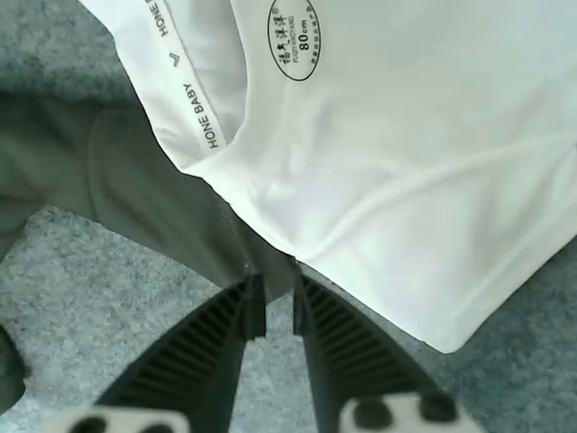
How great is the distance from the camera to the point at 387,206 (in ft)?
0.64

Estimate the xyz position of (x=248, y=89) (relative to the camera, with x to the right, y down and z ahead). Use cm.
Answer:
(-1.6, -5.4, 17.1)

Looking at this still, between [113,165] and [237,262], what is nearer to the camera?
[113,165]

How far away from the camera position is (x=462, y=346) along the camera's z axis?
225 mm

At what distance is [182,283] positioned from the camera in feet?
0.70

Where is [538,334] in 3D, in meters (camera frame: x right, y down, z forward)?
(0.137, 0.063, 0.222)

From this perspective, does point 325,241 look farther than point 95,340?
No

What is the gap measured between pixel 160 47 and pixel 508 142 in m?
0.16

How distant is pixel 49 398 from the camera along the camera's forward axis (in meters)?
0.24

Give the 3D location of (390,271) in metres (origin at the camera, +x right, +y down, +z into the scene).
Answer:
(0.054, 0.028, 0.209)

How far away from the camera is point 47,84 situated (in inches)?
6.95

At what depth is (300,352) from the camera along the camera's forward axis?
228 mm

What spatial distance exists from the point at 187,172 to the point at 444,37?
120mm

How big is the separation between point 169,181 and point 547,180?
0.17 meters

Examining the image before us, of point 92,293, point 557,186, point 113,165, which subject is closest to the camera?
point 113,165

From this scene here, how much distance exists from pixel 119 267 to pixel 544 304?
22.3 cm

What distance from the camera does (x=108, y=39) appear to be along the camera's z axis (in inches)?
6.70

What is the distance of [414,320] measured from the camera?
8.63 inches

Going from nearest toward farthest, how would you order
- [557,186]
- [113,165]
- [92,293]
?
[113,165] < [557,186] < [92,293]

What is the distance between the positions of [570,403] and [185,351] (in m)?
0.24

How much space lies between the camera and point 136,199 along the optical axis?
0.17 m

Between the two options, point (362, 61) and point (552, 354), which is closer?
point (362, 61)

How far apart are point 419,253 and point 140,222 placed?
135 mm
